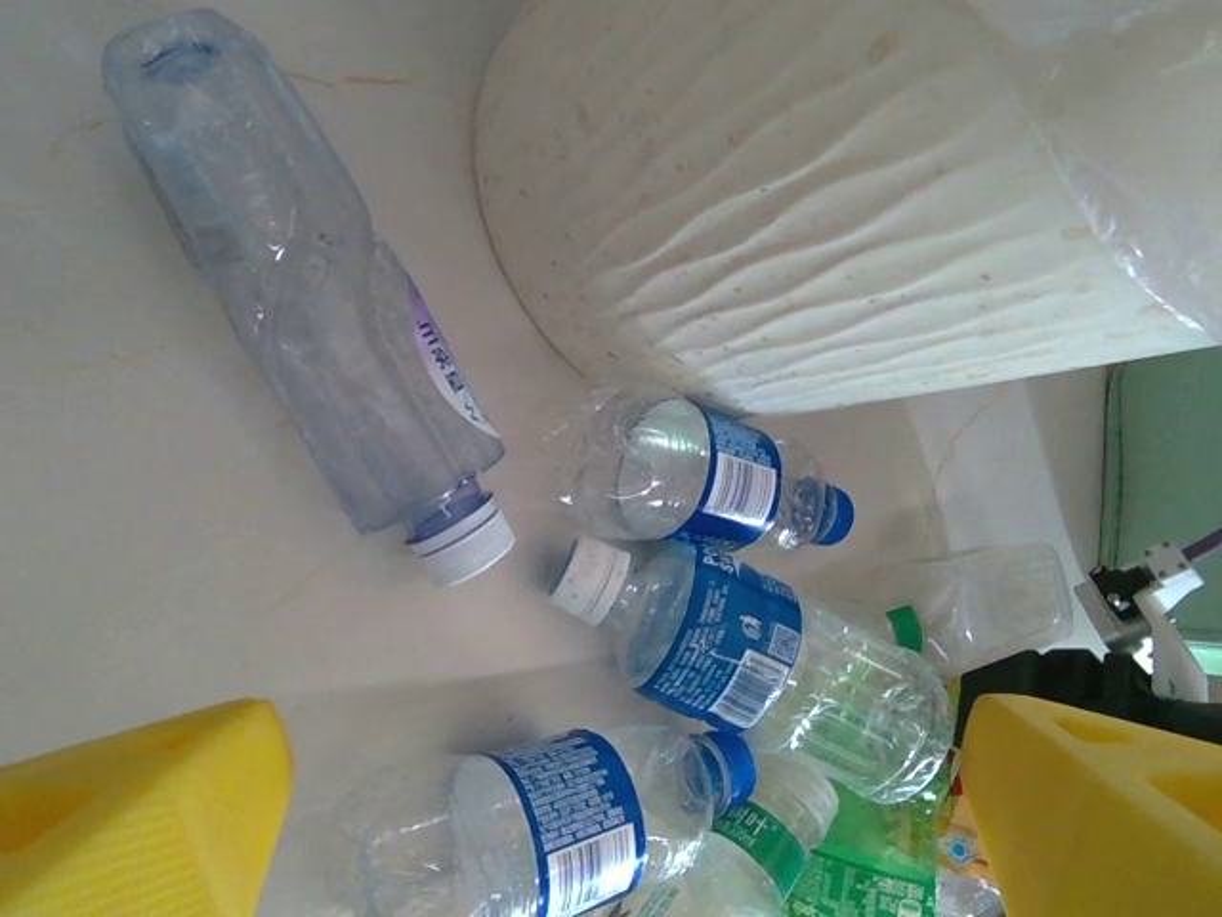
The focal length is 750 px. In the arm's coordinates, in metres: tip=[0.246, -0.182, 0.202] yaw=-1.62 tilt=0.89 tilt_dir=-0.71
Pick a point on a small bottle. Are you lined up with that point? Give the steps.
Small bottle: pixel (663, 469)
Spot straight below the gripper: (281, 668)
Gap right in the picture ≈ 0.114 m
Gap up in the picture ≈ 0.068 m
Picture right, in the arm's axes = (cos(yaw), sin(yaw)) = (cos(-1.62), sin(-1.62)) = (-0.049, -0.999)
Picture up, in the arm's axes = (-sin(yaw), cos(yaw)) = (0.999, -0.049)
Move = gap right × picture right + gap up × picture up = 0.114 × (-0.049, -0.999) + 0.068 × (0.999, -0.049) = (0.062, -0.117) m
New position = tip + move = (0.246, -0.182) + (0.062, -0.117) = (0.308, -0.299) m
Distance to move = √(0.062² + (-0.117)²) = 0.132 m
Lined up (within 0.02 m)? 0.132 ≥ 0.02, so no
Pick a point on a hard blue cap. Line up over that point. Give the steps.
Hard blue cap: pixel (837, 520)
Spot straight below the gripper: (281, 668)
Gap right in the picture ≈ 0.232 m
Gap up in the picture ≈ 0.059 m
Picture right, in the arm's axes = (cos(yaw), sin(yaw)) = (cos(-1.62), sin(-1.62)) = (-0.049, -0.999)
Picture up, in the arm's axes = (-sin(yaw), cos(yaw)) = (0.999, -0.049)
Move = gap right × picture right + gap up × picture up = 0.232 × (-0.049, -0.999) + 0.059 × (0.999, -0.049) = (0.048, -0.235) m
New position = tip + move = (0.246, -0.182) + (0.048, -0.235) = (0.294, -0.417) m
Distance to move = √(0.048² + (-0.235)²) = 0.240 m
Lined up already (within 0.02 m)? 0.240 ≥ 0.02, so no
